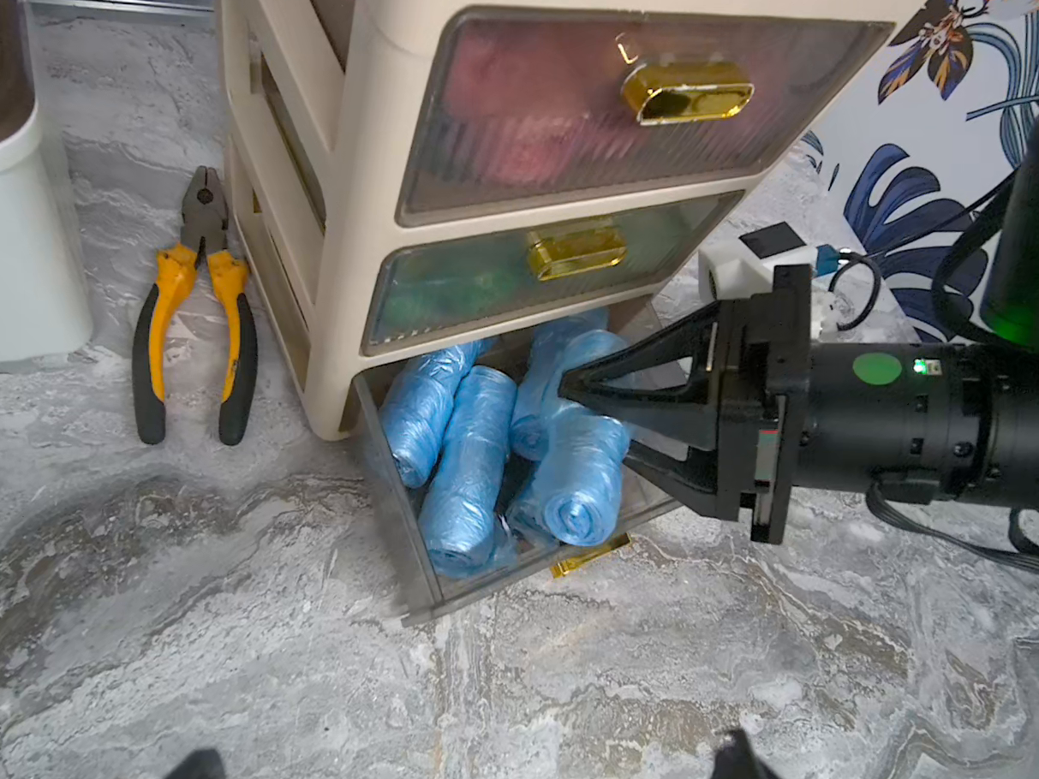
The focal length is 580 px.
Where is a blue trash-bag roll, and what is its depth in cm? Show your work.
Position in the image: (415, 412)
Endpoints: (390, 385), (451, 414)
Span in pixels = √((451 − 390)² + (414 − 385)²) = 68 px
True span ≈ 3.4 cm
Distance = focal length × true span ÷ span in pixels = 580 × 3.4 ÷ 68 = 29.0 cm
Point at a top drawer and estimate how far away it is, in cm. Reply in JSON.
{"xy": [575, 105], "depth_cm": 17.2}
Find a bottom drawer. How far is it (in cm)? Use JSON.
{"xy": [432, 594], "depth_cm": 25.4}
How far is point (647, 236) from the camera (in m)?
0.274
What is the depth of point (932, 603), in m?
0.428
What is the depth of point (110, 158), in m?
0.341
